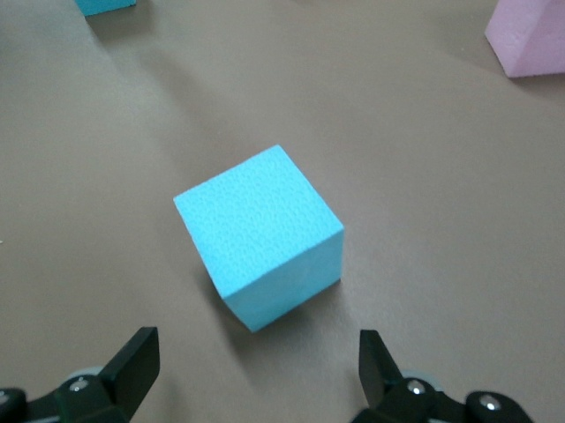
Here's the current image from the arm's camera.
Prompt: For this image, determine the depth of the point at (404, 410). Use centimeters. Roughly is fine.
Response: Looks like 9 centimeters.

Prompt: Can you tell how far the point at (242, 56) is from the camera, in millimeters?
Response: Roughly 314 millimeters.

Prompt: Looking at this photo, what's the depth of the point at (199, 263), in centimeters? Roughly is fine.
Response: The camera is 21 centimeters from the point at (199, 263).

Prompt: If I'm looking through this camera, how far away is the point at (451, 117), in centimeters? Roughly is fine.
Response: Somewhere near 25 centimeters.

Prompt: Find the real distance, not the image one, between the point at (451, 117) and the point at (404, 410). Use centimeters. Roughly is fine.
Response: Approximately 22 centimeters.

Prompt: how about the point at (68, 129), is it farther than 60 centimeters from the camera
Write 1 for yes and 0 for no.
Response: 0

